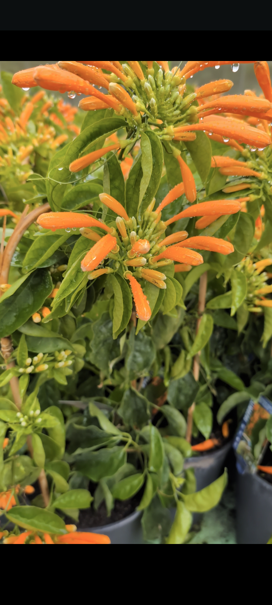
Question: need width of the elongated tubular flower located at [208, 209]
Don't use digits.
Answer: eleven millimetres

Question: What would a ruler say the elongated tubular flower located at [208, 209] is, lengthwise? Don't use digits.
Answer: sixty millimetres

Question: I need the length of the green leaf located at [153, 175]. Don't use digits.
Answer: sixty-seven millimetres

